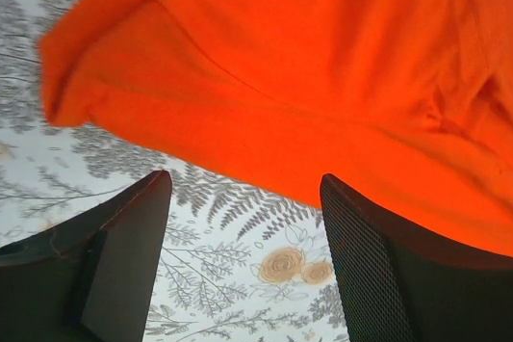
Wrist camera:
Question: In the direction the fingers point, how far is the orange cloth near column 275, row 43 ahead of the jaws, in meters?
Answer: 0.087 m

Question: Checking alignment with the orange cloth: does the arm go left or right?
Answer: right

